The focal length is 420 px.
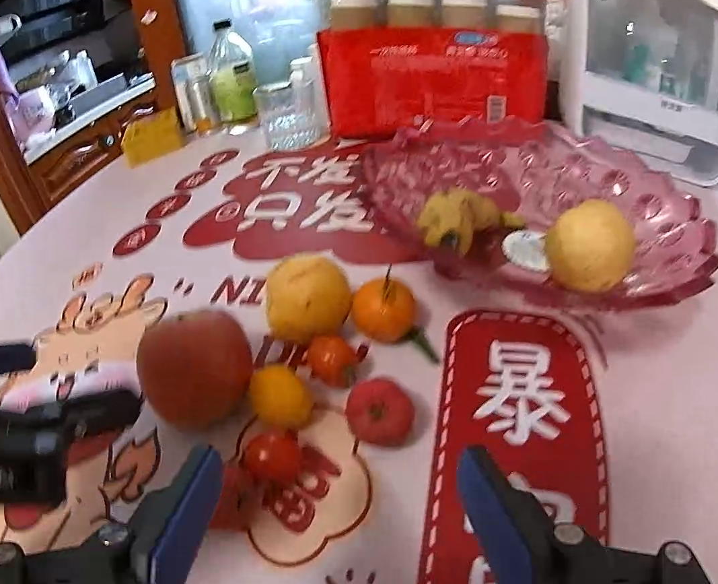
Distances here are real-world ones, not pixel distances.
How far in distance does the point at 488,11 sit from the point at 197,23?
0.53m

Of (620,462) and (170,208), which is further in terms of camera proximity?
(170,208)

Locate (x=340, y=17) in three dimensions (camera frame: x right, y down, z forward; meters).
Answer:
(-0.018, -0.336, 0.422)

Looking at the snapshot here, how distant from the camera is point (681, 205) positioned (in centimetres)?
25.3

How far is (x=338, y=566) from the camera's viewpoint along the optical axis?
15.4 centimetres

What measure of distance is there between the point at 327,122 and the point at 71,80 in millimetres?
1502

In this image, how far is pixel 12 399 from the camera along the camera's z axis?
24.3cm

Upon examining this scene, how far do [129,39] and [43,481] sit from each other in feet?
7.87

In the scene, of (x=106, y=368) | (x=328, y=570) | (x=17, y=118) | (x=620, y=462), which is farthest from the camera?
(x=17, y=118)

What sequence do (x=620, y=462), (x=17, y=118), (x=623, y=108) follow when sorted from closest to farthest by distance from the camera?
(x=620, y=462)
(x=623, y=108)
(x=17, y=118)

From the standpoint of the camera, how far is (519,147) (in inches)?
14.44

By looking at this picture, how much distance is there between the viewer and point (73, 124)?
1202 mm

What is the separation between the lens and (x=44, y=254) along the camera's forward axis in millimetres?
424

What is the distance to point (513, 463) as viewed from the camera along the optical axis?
0.605 ft

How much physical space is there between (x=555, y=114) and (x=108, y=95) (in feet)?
5.62

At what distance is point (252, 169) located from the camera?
495 mm

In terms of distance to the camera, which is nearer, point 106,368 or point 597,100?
point 106,368

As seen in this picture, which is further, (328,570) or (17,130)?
(17,130)

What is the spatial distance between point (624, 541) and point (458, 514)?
0.09m

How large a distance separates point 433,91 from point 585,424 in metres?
0.42

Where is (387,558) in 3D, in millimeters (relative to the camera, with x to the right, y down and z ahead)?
(14, 117, 155)

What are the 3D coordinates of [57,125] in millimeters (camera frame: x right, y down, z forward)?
(-1124, -681, 1167)

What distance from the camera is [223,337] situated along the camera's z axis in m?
0.20
